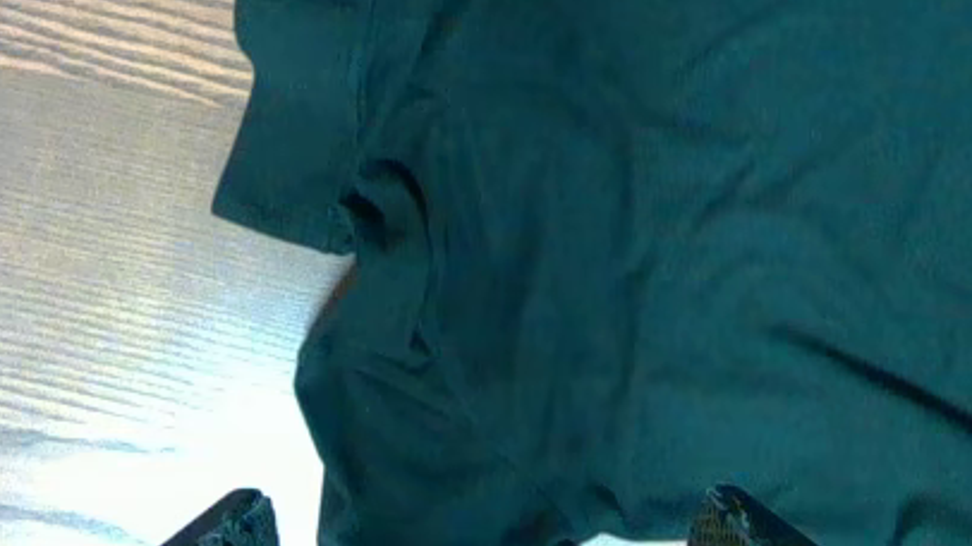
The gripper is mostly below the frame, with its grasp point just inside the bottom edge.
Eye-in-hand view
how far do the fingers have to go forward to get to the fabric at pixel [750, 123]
36 cm
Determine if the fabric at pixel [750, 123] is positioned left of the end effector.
No
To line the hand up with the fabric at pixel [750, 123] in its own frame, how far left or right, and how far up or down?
Right by 15 cm; down by 6 cm
